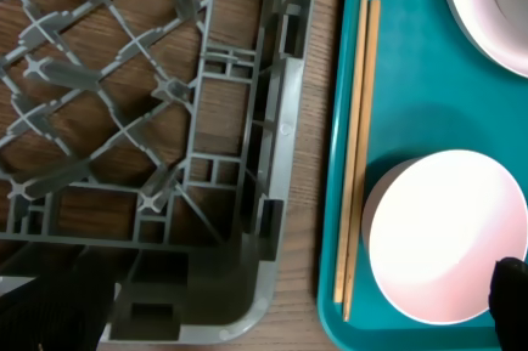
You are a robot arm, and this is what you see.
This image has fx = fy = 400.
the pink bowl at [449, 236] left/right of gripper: right
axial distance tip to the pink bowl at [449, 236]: 16.8 cm
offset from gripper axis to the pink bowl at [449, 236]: right 11.3 cm / down 13.3 cm
